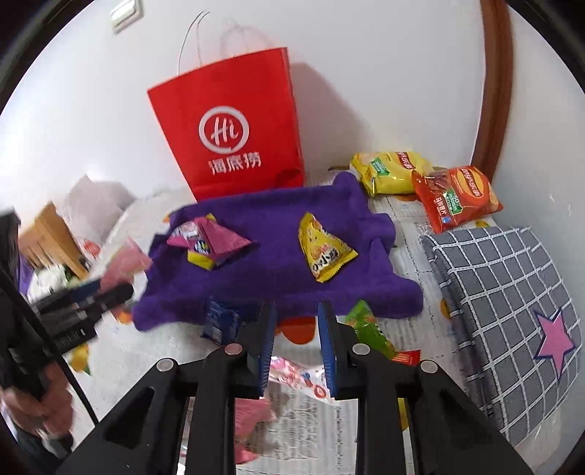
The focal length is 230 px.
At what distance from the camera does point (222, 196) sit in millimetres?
413

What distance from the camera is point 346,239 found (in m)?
0.324

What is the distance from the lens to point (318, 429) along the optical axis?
16.9 centimetres

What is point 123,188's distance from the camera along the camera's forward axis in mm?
502

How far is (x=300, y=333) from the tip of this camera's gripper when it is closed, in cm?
12.9

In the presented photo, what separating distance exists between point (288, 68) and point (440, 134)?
0.380 meters

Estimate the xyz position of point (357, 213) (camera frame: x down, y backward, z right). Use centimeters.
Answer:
(-5.3, -32.4, 9.0)

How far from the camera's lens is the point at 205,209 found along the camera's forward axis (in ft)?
1.254

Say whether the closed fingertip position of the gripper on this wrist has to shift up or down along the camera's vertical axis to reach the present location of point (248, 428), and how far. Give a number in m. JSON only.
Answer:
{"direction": "down", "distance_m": 0.138}

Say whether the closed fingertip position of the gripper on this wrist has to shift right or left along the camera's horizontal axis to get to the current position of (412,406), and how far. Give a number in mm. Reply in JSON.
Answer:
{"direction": "right", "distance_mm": 37}

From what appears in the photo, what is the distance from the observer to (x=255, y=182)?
1.277ft

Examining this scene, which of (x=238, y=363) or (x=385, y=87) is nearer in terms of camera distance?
(x=238, y=363)

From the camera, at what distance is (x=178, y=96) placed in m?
0.251

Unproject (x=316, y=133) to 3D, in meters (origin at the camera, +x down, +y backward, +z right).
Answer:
(-0.244, -0.430, 0.042)

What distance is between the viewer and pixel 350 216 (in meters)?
0.342

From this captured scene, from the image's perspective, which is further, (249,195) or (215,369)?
(249,195)

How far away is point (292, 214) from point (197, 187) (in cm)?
19.9

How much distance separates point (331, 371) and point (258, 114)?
0.337 meters

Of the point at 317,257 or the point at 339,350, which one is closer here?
the point at 339,350

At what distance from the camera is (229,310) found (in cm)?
23.2

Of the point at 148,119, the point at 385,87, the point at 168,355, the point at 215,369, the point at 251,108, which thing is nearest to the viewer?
the point at 215,369

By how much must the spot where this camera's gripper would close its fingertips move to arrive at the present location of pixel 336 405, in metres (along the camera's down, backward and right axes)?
(0.119, -0.053, 0.039)

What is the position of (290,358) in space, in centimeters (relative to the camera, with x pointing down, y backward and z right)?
(12.1, -22.7, -0.7)

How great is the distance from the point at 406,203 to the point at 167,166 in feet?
1.804

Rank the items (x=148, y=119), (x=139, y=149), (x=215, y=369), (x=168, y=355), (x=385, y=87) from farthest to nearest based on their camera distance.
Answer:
1. (x=139, y=149)
2. (x=148, y=119)
3. (x=385, y=87)
4. (x=168, y=355)
5. (x=215, y=369)

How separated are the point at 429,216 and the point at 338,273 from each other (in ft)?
0.612
